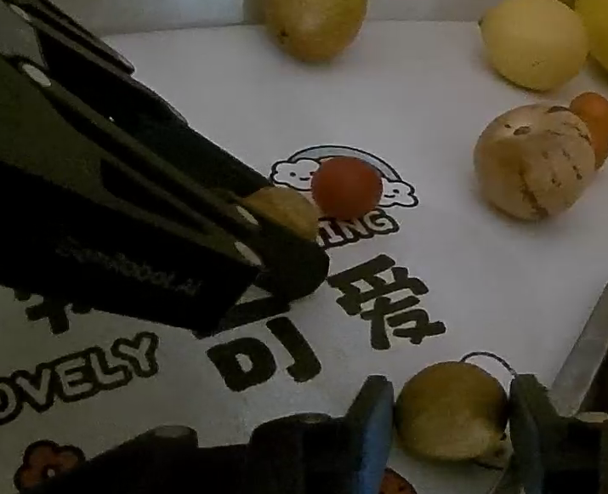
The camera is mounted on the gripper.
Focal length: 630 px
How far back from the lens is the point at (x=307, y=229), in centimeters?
roughly 19.5 cm
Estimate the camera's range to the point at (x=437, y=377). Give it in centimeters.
roughly 14.5 cm
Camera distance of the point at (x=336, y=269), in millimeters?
roughly 212 mm
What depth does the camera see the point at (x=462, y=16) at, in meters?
roughly 0.408 m
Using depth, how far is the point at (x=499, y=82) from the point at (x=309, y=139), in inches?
roughly 5.6 in
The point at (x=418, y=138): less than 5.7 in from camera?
nope
